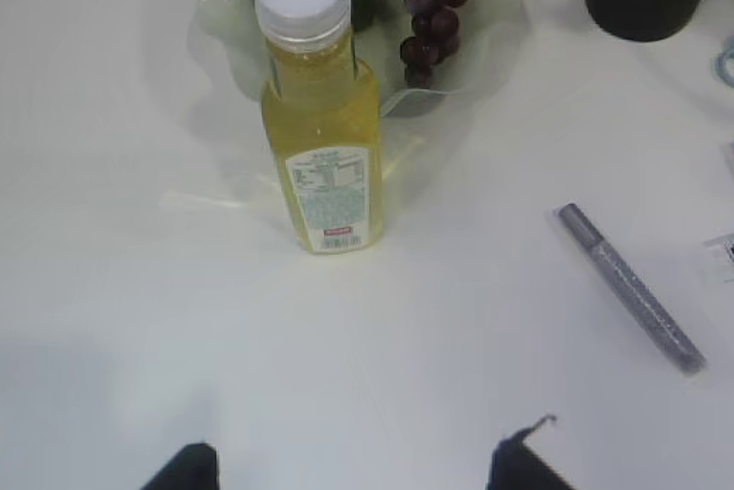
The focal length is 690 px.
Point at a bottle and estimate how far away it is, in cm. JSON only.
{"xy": [320, 125], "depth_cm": 33.5}
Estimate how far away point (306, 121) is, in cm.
33.3
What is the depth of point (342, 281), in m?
0.456
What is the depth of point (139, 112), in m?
0.512
